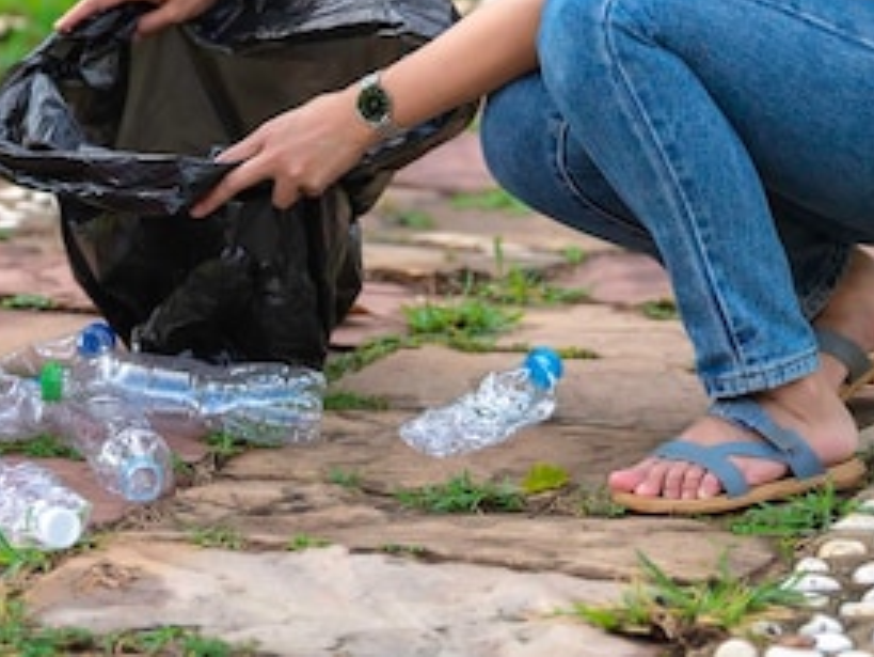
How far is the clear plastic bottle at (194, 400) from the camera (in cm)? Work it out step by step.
Edges: (65, 389), (323, 409)
Real size: about 33.9 cm
Apparent size = sqrt((323 - 65)^2 + (409 - 389)^2) = 259 px
Focal length: about 5350 px
Distance from the camera = focal length * real size / apparent size = 5350 * 33.9 / 259 = 700.3 cm
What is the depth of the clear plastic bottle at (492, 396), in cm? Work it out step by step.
Edges: (410, 447), (563, 360)
Real size: about 22.5 cm
Apparent size = sqrt((563 - 410)^2 + (447 - 360)^2) = 176 px
Distance from the camera = focal length * real size / apparent size = 5350 * 22.5 / 176 = 683.9 cm
